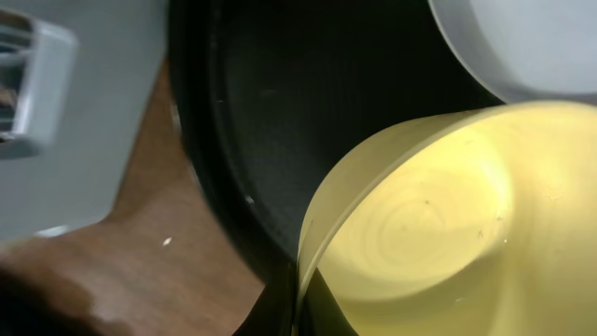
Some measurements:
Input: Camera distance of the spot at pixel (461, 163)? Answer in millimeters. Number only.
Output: 128
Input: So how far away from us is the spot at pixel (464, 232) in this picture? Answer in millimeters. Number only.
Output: 136
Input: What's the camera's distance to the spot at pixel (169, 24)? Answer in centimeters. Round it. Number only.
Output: 17
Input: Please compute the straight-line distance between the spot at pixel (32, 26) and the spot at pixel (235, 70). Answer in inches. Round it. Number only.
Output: 4
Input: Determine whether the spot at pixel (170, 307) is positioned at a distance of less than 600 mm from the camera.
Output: Yes
